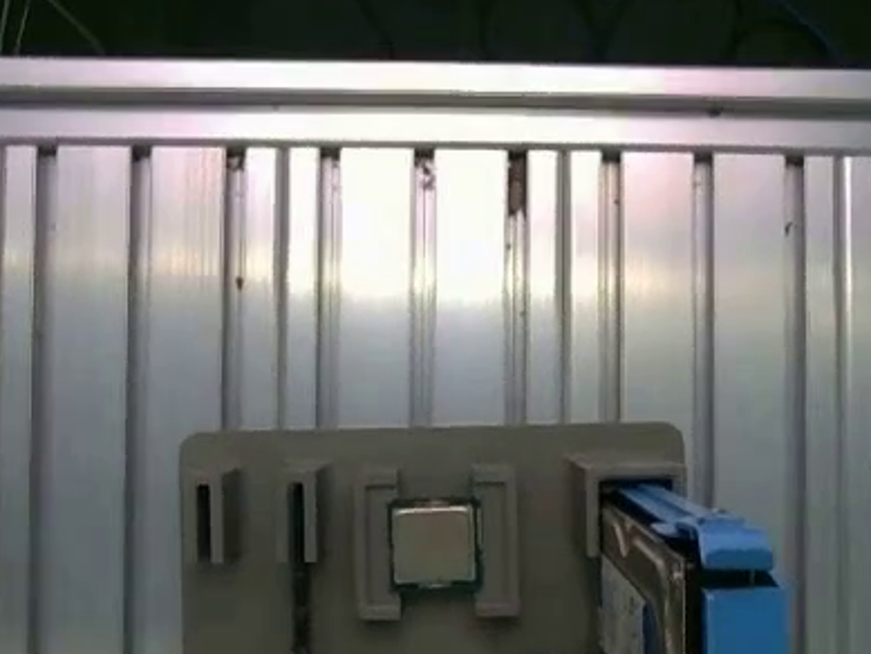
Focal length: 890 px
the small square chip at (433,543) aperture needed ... 3 cm.
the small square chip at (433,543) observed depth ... 35 cm.
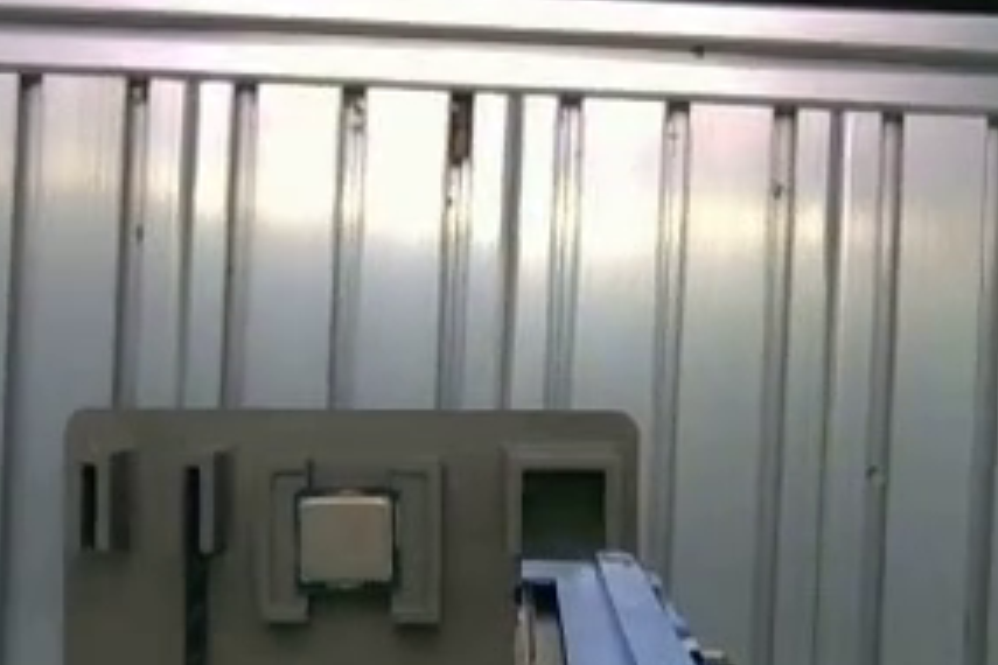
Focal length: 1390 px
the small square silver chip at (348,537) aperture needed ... 3 cm.
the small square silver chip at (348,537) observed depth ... 49 cm.
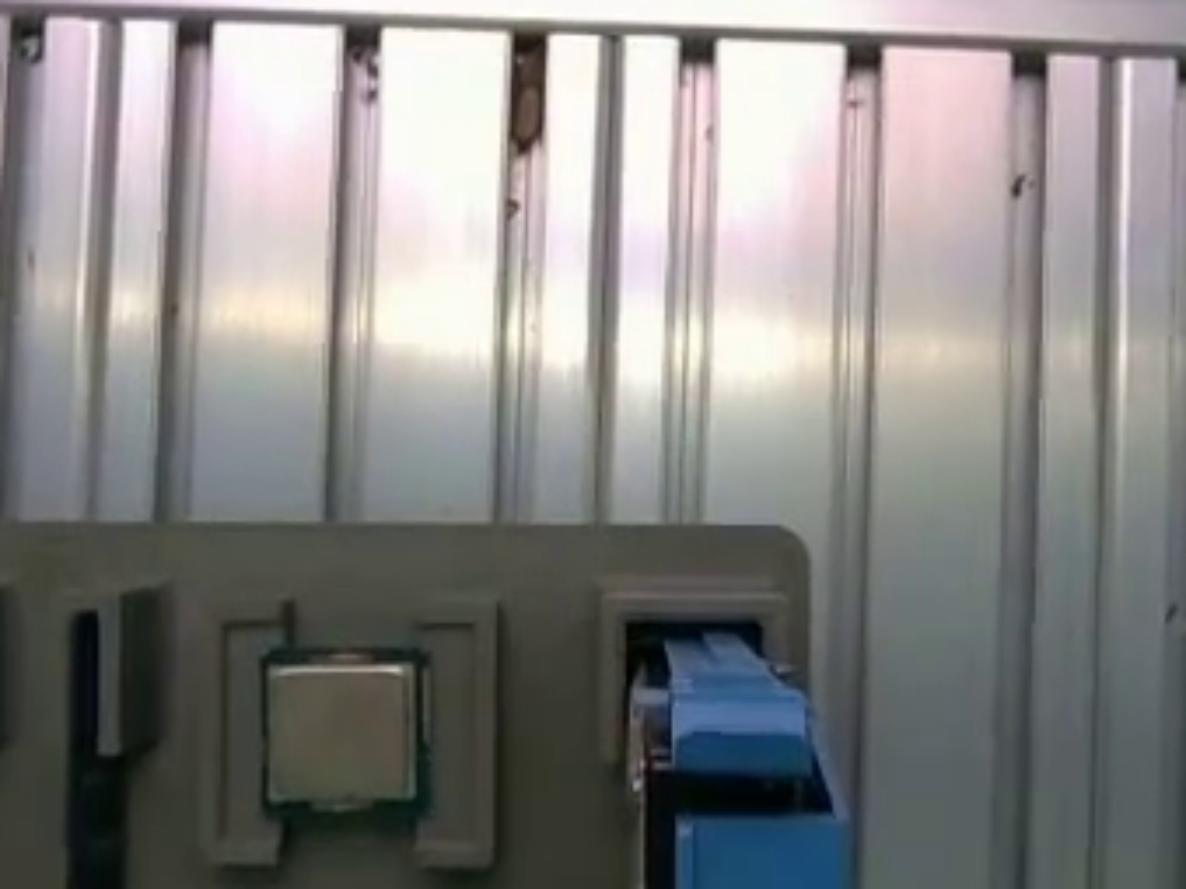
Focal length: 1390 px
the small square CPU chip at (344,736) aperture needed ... 3 cm.
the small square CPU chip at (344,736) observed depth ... 30 cm.
